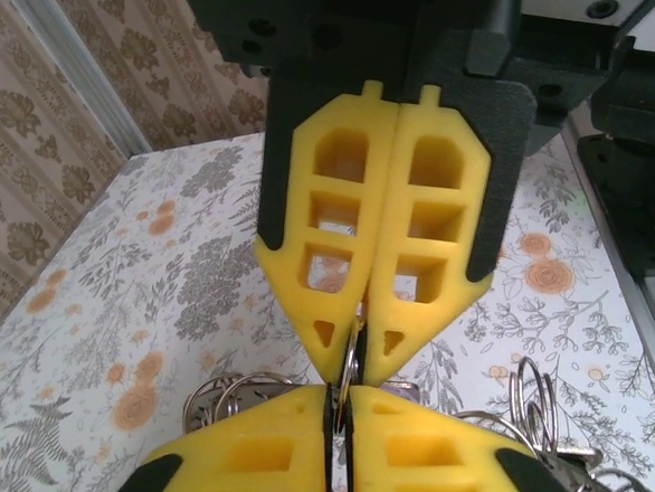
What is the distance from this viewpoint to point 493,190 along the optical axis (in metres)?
0.089

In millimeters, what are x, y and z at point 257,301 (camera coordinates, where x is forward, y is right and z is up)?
(464, -74, -59)

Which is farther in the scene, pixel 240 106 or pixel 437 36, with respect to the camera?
pixel 240 106

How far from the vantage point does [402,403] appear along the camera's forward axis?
80mm

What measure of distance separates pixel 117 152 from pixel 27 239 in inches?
10.32

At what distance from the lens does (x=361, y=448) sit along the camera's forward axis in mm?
67

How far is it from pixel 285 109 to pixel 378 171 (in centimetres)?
2.3

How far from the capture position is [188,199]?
650 millimetres

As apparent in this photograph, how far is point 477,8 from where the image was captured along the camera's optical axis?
0.273 ft

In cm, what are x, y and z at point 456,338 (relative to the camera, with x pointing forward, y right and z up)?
(36.8, 10.9, -7.8)

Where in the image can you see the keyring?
[349,363]

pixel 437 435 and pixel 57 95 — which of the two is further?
pixel 57 95

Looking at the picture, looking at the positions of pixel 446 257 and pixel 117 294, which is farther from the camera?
pixel 117 294

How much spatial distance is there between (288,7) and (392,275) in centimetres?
6.2

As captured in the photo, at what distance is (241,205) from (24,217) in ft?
1.122

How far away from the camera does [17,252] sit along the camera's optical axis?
0.635 m

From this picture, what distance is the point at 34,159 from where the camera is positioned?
67.4 cm

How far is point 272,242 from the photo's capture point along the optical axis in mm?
94
